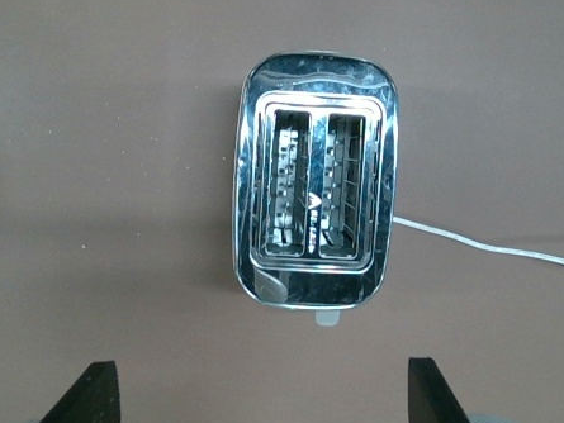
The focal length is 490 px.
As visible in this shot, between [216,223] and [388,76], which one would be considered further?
[216,223]

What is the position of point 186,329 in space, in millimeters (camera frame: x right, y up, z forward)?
(-128, -160, 676)

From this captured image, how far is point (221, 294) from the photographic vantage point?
671 millimetres

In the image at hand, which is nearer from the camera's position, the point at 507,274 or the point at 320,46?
the point at 320,46

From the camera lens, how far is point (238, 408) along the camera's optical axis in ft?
2.27

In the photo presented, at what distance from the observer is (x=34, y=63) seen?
629 millimetres

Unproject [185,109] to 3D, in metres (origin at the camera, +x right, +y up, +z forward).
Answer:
(-0.126, 0.134, 0.640)

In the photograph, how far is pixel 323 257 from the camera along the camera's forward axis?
1.601 feet

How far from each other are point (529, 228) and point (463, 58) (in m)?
0.25

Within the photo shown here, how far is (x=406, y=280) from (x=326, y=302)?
0.728 feet

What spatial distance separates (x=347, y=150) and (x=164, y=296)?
1.079 ft

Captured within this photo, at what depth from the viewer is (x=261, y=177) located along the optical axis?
0.47 metres

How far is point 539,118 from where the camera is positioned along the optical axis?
64.7 cm

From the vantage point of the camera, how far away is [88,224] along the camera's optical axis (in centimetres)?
65.5

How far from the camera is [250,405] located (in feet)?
2.27

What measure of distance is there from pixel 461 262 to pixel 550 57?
302 mm

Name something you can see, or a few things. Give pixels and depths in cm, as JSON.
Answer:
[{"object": "toaster", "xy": [318, 194], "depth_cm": 47.5}]
